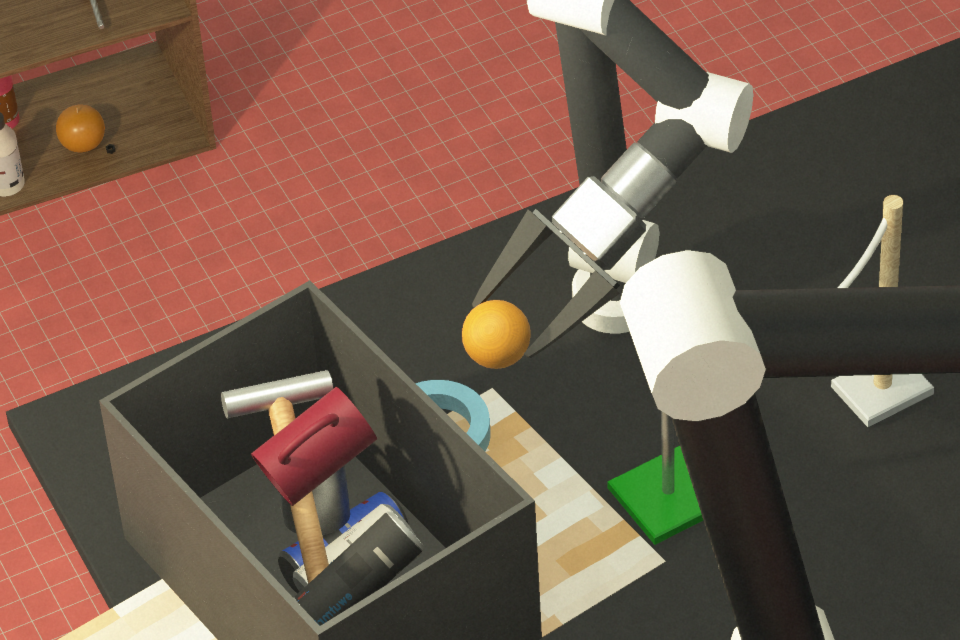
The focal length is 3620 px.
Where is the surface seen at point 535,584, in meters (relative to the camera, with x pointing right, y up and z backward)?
(0.055, -0.264, -3.618)

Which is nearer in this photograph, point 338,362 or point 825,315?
point 825,315

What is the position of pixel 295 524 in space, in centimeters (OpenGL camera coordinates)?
(-18.5, -20.5, -362.9)

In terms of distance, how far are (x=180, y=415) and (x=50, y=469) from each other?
0.716 feet

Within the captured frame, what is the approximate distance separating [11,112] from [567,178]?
2.681 ft

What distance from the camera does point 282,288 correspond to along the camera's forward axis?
5.06 m

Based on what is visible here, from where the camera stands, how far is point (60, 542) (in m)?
4.77

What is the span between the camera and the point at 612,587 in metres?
3.73

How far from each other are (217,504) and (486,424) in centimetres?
29.8

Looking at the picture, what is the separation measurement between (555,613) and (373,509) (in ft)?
0.71

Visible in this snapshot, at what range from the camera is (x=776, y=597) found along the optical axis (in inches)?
128.26

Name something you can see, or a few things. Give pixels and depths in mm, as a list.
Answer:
- can (360,569): 3565 mm

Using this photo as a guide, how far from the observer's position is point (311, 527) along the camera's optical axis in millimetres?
3622

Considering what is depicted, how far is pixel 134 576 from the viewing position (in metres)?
3.76

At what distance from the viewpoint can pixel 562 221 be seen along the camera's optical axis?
3606mm

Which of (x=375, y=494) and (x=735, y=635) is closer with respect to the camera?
(x=735, y=635)

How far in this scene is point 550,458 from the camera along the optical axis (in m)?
3.85

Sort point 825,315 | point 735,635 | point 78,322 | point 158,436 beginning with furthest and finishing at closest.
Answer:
point 78,322 > point 158,436 > point 735,635 > point 825,315
